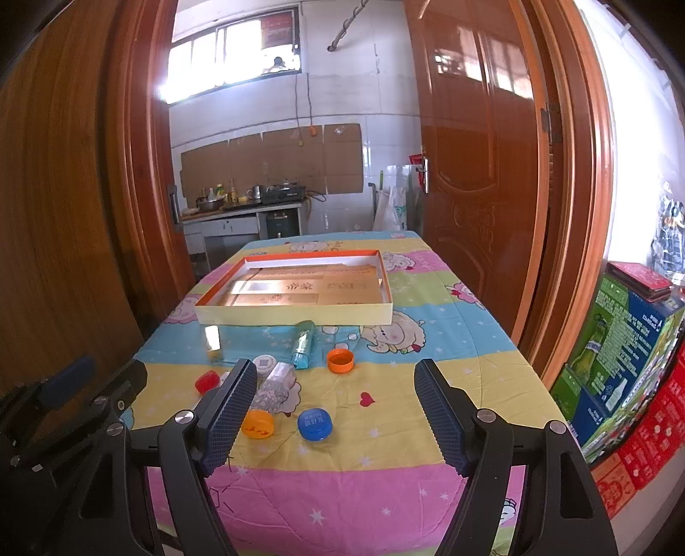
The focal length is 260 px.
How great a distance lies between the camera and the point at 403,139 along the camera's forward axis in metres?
2.083

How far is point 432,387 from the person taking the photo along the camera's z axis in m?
0.090

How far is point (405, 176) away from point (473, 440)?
252.1 centimetres

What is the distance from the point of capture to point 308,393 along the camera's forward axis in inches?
9.97

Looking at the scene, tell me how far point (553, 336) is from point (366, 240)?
1.915 ft

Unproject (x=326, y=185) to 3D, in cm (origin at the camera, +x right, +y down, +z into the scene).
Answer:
(-10.0, -97.5, 226.7)

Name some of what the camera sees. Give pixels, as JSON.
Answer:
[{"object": "clear ribbed bottle", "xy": [274, 385]}]

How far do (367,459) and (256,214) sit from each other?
1.951 metres

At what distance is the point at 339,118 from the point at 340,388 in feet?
7.905

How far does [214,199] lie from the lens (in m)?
2.051

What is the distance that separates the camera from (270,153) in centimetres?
212.5

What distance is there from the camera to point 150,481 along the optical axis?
14.2 cm

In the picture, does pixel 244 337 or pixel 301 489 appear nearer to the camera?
pixel 301 489

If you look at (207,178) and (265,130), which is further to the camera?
(207,178)

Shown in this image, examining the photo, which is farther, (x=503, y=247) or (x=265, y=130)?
(x=265, y=130)

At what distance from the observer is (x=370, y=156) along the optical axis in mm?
2160

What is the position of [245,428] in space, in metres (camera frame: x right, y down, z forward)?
(-0.079, 0.115, 0.194)

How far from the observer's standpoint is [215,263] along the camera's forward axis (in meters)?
2.132
